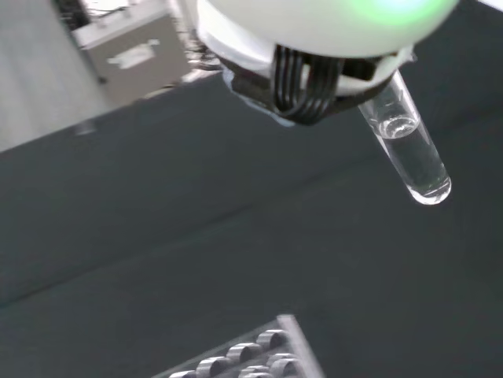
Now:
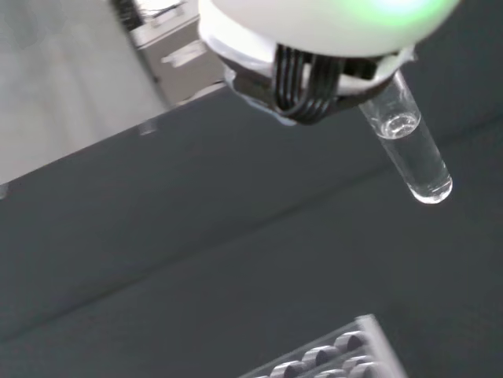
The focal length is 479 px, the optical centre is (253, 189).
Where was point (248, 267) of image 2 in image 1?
[182, 270]
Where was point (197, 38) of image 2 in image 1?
[147, 42]
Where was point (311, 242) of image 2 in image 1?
[244, 245]
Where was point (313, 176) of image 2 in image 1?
[249, 181]
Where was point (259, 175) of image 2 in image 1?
[197, 179]
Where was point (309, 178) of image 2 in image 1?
[245, 182]
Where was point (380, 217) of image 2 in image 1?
[310, 221]
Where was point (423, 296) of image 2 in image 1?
[345, 295]
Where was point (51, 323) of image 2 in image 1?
out of view
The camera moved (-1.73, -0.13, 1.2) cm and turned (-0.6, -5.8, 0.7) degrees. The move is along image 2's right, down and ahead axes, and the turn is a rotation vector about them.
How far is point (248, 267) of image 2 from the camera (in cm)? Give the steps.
Same point in image 1: (182, 270)
Lens distortion: small
Corrected for the turn = (182, 270) rotated by (0.6, 5.8, -0.7) degrees = (232, 265)
Disparity in x = 232 - 248 = -16 px
Pixels from centre = 232 - 253 = -21 px
Depth = (focal length * move right - pixels from centre * move ahead) / disparity = (479 * (-1.73) - (-21) * 1.2) / (-16) = (-828.67 - (-25.2)) / (-16) = -803.47 / (-16) = 50.2 cm
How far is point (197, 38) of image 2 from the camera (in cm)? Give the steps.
Same point in image 1: (147, 42)
Lens distortion: small
Corrected for the turn = (147, 42) rotated by (0.6, 5.8, -0.7) degrees = (195, 40)
Disparity in x = 195 - 197 = -2 px, too small to triangulate
Depth ≈ 210.6 cm
